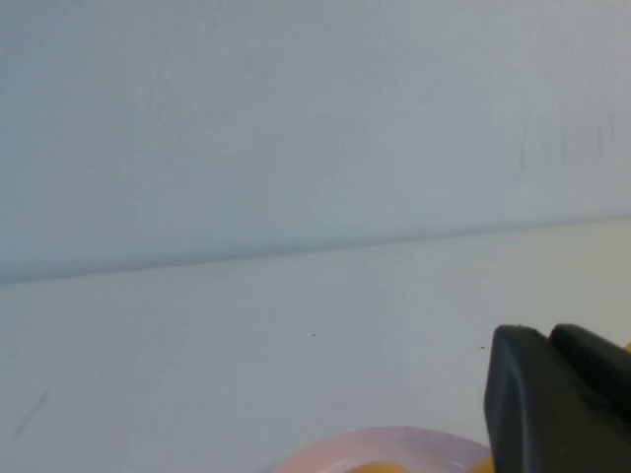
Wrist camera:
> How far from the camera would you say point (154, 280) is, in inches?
Depth: 29.3 inches.
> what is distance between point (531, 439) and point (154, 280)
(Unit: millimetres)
Straight line: 709 millimetres.
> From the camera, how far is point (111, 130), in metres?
It's about 0.697 metres away.
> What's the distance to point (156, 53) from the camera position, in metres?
Its depth is about 0.663 metres.
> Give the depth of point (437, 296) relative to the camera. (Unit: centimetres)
62.6 centimetres or so.
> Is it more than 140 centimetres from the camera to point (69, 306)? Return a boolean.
False
